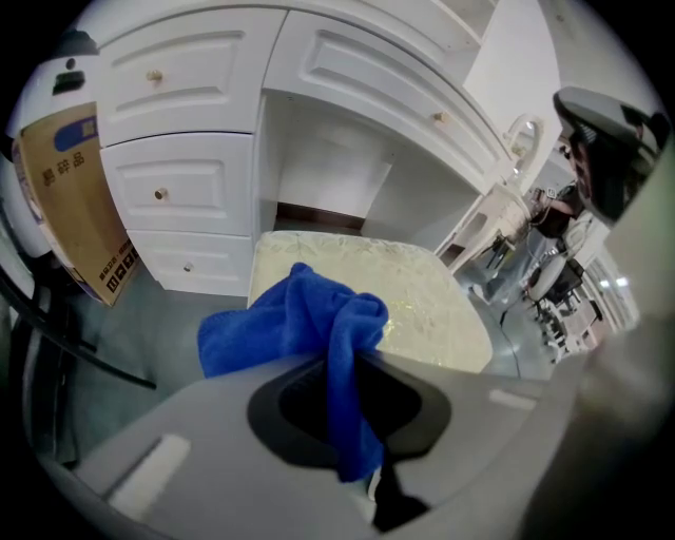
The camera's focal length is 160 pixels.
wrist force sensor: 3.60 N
Q1. how far is it the seat @ (432,301) to the cloth @ (307,322)
In inches, please. Digits only.
A1. 7.0

Q2. Depth of point (264,193) from the viewer? In inches, please. Digits only.
A2. 15.0

Q3. Given point (405,170) and point (302,191), return the one farther from the camera.
A3. point (302,191)

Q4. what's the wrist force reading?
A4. 3.60 N

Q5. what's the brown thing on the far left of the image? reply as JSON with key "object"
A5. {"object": "cardboard box"}

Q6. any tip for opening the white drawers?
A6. Grip the small knob on the front and pull it straight out gently.

Q7. I'm trying to figure out if the seat @ (432,301) or the cloth @ (307,322) is closer to the camera. Which?
A7. cloth

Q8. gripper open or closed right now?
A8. Closed, or nearly so

